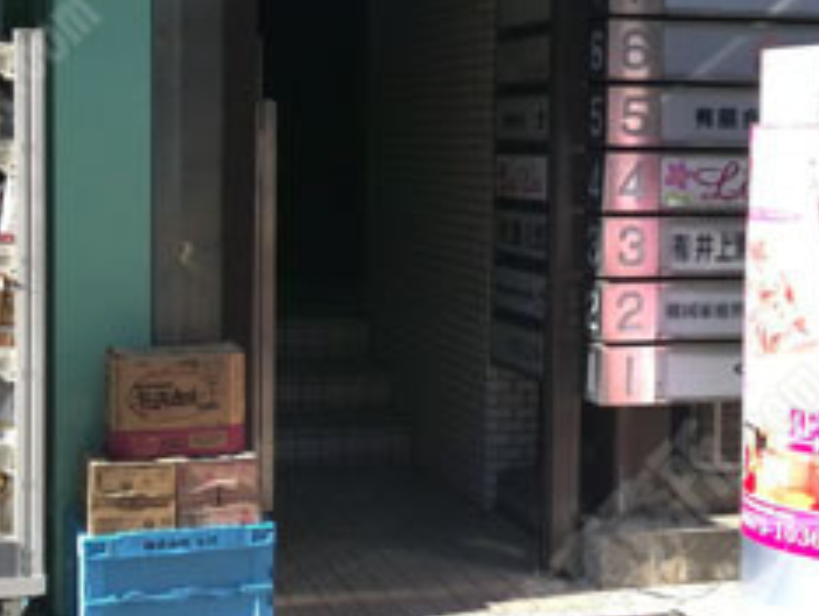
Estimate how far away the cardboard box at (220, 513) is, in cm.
479.3
